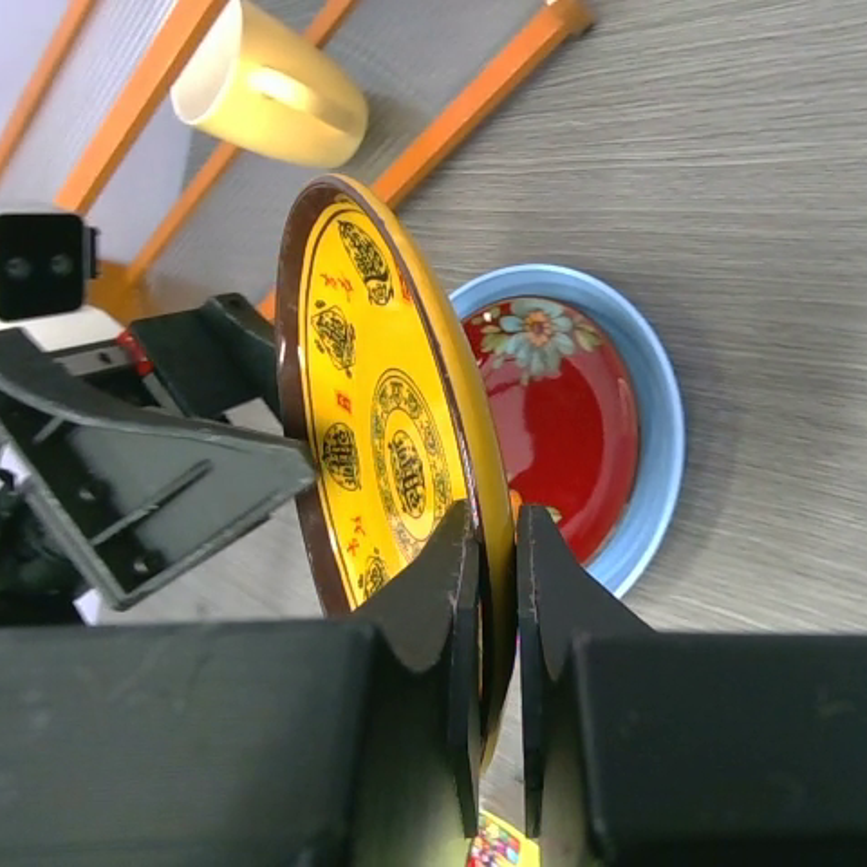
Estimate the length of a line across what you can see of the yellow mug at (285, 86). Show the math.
Actual span ≈ 7.7 cm
Opposite edges: (244, 148), (313, 45)
Span in the image = sqrt((313 - 244)^2 + (148 - 45)^2) = 124 px
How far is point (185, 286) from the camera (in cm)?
62.2
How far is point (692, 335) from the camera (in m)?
0.342
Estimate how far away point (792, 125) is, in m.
0.321
